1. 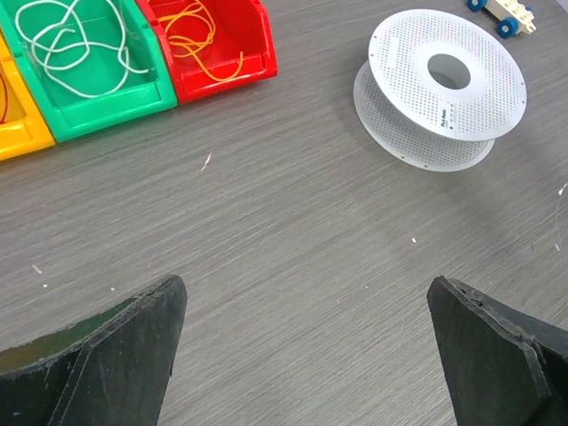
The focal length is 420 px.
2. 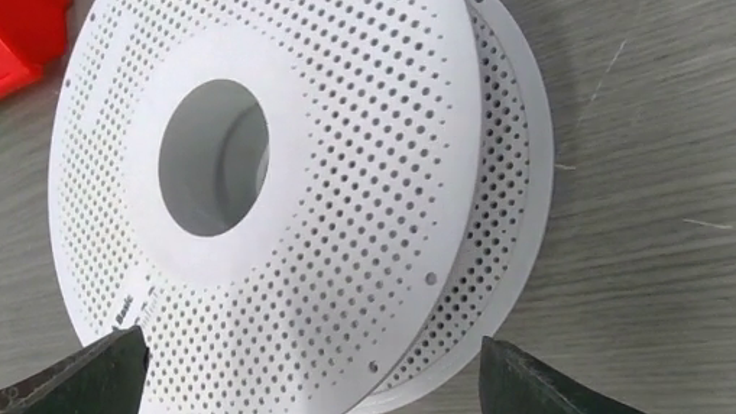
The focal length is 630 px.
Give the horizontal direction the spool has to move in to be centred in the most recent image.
Right
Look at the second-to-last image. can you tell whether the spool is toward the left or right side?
Right
